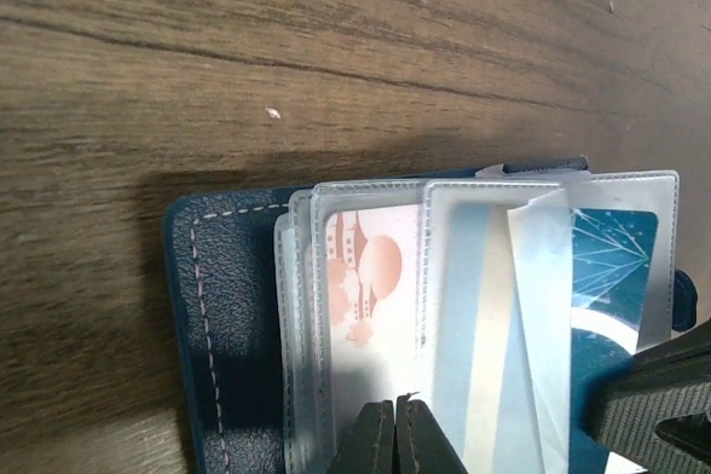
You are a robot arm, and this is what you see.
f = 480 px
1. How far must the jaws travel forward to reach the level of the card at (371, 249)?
1.2 cm.
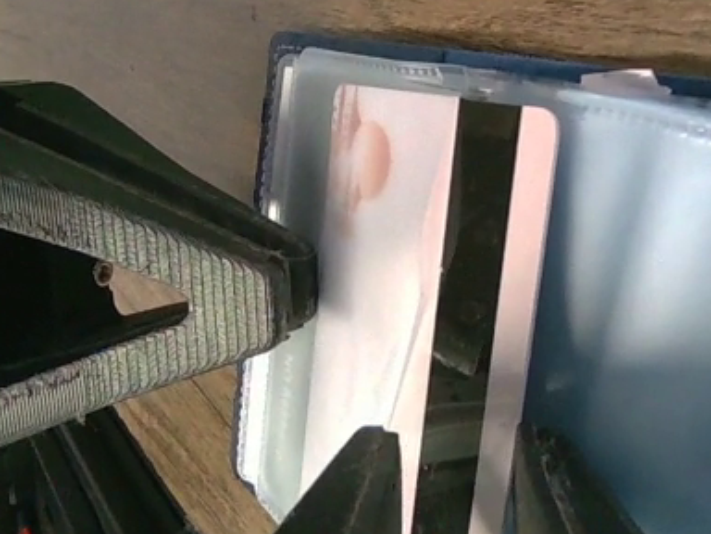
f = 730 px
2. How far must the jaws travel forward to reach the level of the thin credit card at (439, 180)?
2.5 cm.
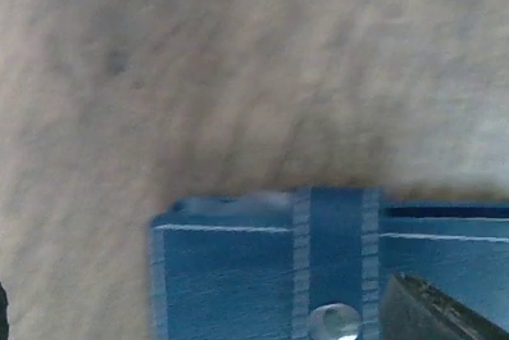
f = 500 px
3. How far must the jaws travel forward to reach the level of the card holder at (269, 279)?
3.0 cm.
